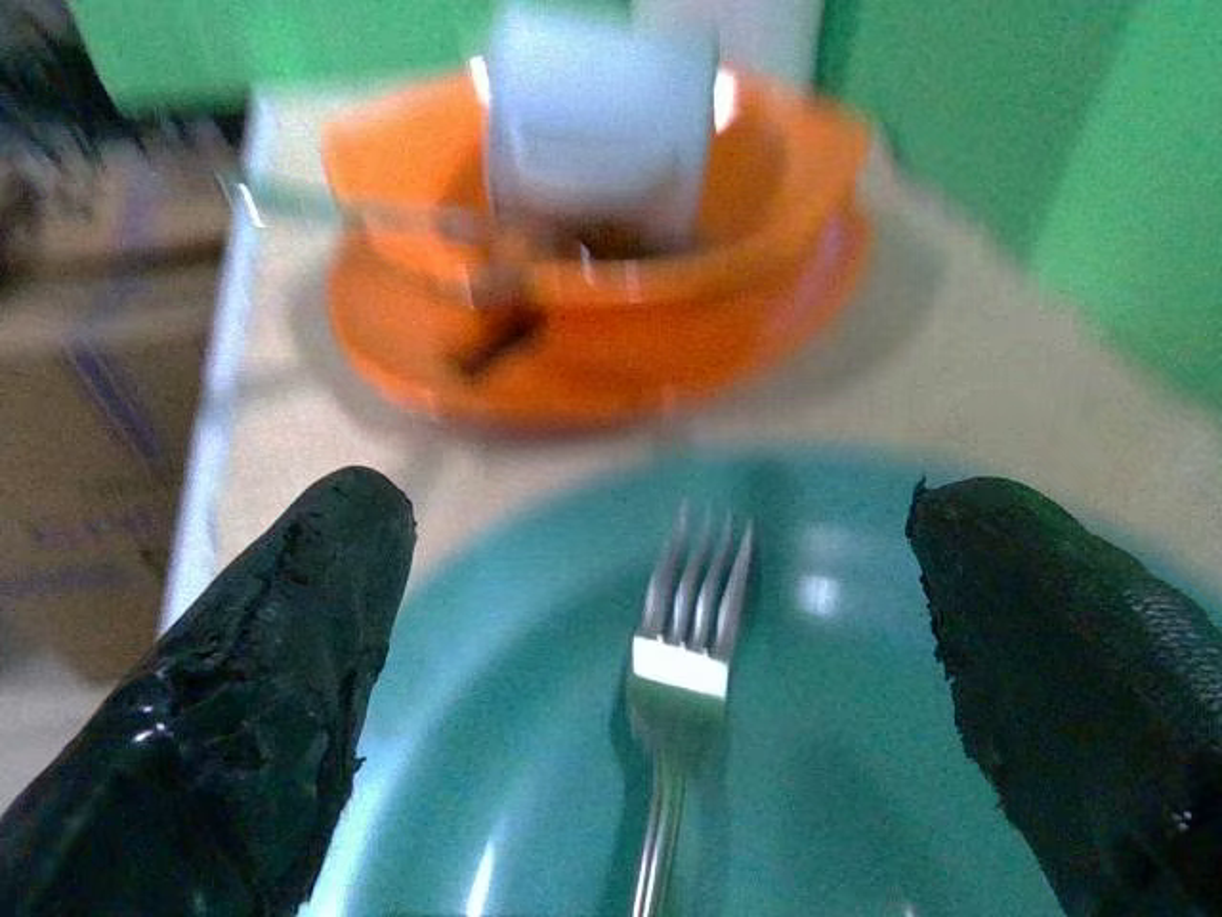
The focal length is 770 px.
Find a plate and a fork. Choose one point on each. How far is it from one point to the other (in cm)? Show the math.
Plate: pixel (499, 803), depth ≈ 16.7 cm
Fork: pixel (684, 639), depth ≈ 18.6 cm
Gap in the image plane ≈ 5.2 cm
Depth gap = 18.6 - 16.7 = 1.9 cm
Total distance = √(gap in the image plane² + depth gap²) = √(5.2² + 1.9²) = 5.5 cm
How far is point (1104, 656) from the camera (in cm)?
6.6
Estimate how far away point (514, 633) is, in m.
0.184
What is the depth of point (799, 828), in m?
0.166
